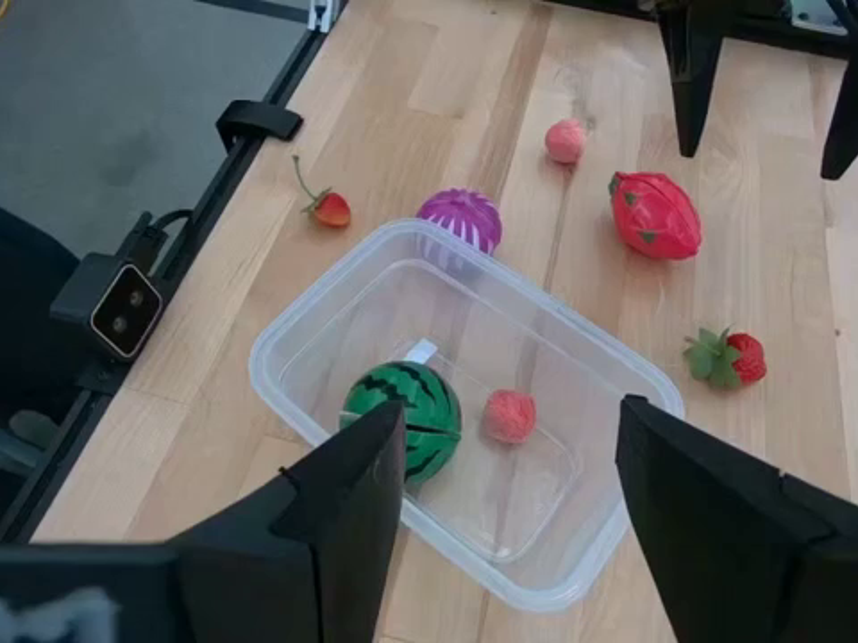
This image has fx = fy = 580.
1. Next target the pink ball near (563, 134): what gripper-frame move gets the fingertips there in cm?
6.9 cm right, then 3.7 cm up, then 34.1 cm forward
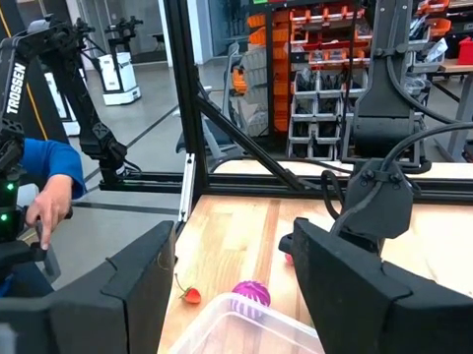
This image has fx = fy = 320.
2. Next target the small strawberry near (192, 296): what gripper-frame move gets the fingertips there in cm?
2.4 cm left, then 27.6 cm down, then 28.6 cm forward
